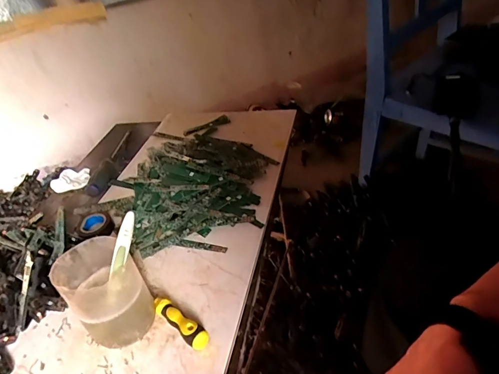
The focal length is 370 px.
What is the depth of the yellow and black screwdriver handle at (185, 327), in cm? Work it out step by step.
Opposite edges: (156, 297), (206, 346)
True size ~ 7.9 cm
Apparent size = sqrt((206 - 156)**2 + (346 - 297)**2) = 70 px
Depth = focal length * true size / apparent size = 370 * 7.9 / 70 = 41.8 cm
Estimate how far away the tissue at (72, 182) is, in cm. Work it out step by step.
Opposite edges: (49, 184), (90, 175)
True size ~ 8.1 cm
Apparent size = sqrt((90 - 49)**2 + (184 - 175)**2) = 42 px
Depth = focal length * true size / apparent size = 370 * 8.1 / 42 = 71.4 cm
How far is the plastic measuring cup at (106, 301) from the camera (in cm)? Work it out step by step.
Opposite edges: (74, 246), (141, 338)
True size ~ 12.6 cm
Apparent size = sqrt((141 - 74)**2 + (338 - 246)**2) = 114 px
Depth = focal length * true size / apparent size = 370 * 12.6 / 114 = 40.9 cm
